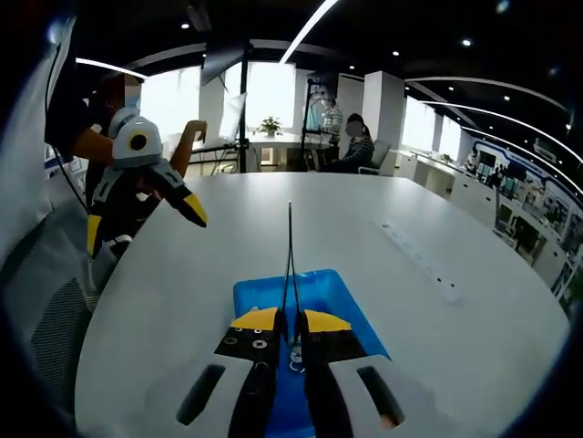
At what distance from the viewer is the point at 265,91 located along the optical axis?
3.474 metres

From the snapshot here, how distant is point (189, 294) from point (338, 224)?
0.336 m

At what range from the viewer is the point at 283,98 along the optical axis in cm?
363.8

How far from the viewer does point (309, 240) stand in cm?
37.1

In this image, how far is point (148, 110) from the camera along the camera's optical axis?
2.937 m

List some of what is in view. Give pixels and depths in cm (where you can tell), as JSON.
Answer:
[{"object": "tweezers", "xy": [290, 265]}, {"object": "container", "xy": [337, 292], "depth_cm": 21.1}]

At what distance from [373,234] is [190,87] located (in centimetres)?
474.0

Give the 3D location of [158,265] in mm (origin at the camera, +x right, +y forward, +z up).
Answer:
(-230, 267, -73)

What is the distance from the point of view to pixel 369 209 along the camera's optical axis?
1.718ft

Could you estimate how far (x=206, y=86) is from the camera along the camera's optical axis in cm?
316.9

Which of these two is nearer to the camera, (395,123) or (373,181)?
(373,181)

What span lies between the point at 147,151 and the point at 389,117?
14.855 ft

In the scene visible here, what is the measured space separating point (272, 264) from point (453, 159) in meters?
6.256

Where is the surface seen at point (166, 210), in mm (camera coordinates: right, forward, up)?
(-348, 447, 35)

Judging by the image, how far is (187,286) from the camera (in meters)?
0.243

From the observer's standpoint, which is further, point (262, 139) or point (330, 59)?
point (330, 59)

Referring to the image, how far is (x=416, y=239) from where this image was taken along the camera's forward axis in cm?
39.3

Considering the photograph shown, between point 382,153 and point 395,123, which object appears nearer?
point 382,153
